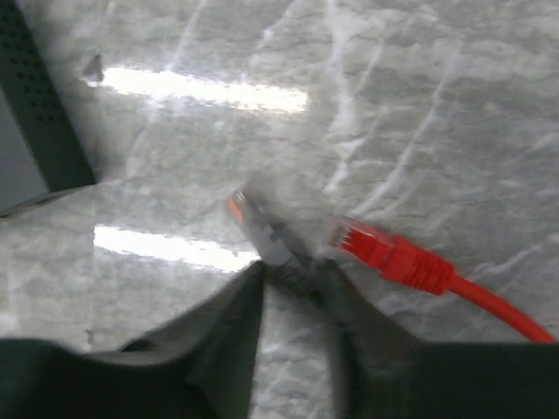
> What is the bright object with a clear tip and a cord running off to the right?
A red network cable
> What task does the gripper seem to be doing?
Picking up or placing a small stick-like object
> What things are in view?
Dark gripper fingers, a red cable with a plug, a small dark stick-like object with an orange tip, part of a dark box, a small dark scrap, and a grey marbled surface
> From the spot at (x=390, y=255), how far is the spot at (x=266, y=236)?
4.3 centimeters
